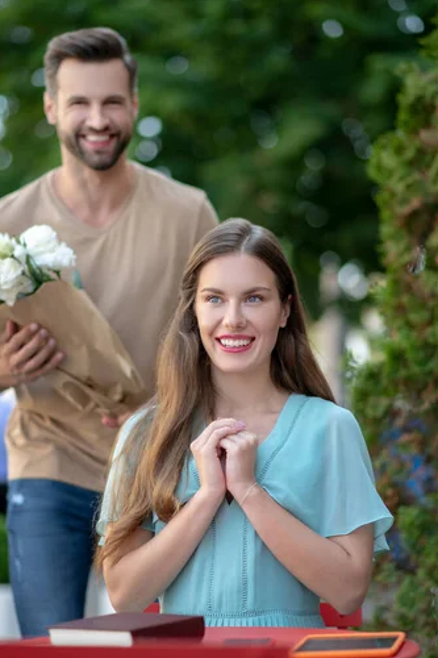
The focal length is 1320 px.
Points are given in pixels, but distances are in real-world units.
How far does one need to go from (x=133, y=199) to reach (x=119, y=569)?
1729 millimetres

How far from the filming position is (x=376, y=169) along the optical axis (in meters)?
4.67

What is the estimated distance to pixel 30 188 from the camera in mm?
4321

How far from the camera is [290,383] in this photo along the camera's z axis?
3.15m

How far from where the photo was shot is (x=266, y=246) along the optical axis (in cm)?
305

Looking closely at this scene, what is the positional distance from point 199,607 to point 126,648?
971mm

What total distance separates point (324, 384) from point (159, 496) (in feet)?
1.76

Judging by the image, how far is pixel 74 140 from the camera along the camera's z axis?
4.15 metres

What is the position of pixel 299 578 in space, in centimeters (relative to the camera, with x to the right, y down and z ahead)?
(17, 53, 278)

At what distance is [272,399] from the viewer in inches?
122

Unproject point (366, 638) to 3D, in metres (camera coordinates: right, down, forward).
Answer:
(0.27, 0.57, 2.44)

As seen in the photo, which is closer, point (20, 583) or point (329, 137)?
point (20, 583)

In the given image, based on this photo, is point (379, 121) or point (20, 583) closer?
point (20, 583)

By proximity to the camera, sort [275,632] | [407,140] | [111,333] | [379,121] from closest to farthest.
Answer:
[275,632], [111,333], [407,140], [379,121]

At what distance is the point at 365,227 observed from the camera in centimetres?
893

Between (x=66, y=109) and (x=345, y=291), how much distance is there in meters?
5.68

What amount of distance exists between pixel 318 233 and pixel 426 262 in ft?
15.0

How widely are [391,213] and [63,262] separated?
1.37 metres

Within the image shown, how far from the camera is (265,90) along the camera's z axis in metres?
8.47

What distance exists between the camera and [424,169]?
4.54m

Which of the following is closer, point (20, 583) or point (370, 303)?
point (20, 583)

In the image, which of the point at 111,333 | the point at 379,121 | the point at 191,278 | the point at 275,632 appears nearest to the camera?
the point at 275,632

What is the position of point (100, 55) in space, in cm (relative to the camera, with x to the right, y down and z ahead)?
(-37, -86, 416)
